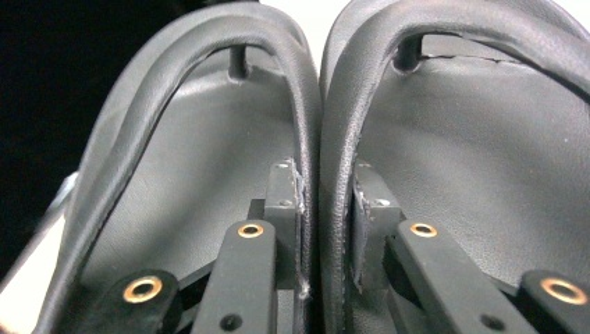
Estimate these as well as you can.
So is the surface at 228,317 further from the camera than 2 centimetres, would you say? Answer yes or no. Yes
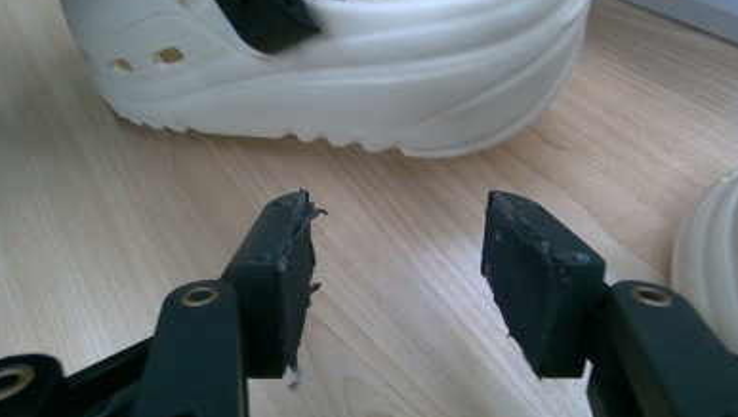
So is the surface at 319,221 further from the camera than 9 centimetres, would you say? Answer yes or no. Yes
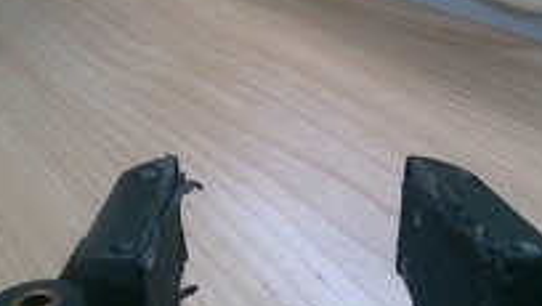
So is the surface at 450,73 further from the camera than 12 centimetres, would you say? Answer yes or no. Yes
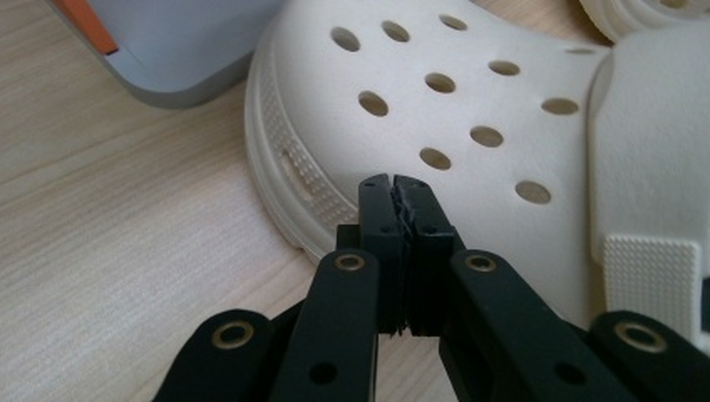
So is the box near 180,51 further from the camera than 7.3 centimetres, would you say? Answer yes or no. Yes
